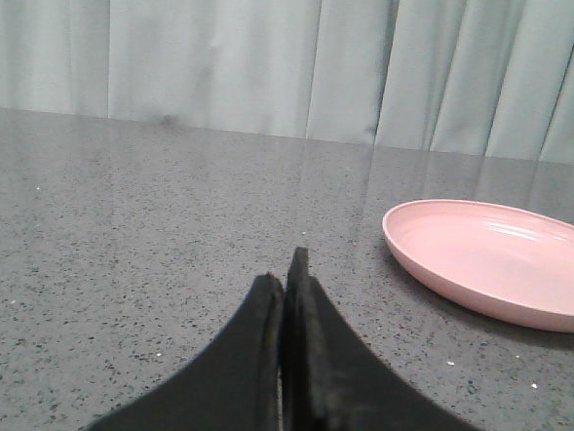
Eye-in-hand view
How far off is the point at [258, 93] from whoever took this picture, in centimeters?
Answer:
75.8
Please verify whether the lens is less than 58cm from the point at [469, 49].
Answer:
No.
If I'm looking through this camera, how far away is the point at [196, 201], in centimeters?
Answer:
47.0
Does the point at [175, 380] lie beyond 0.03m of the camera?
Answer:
Yes.
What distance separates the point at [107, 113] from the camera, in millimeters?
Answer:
764
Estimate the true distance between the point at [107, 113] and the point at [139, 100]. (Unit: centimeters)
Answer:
5.6
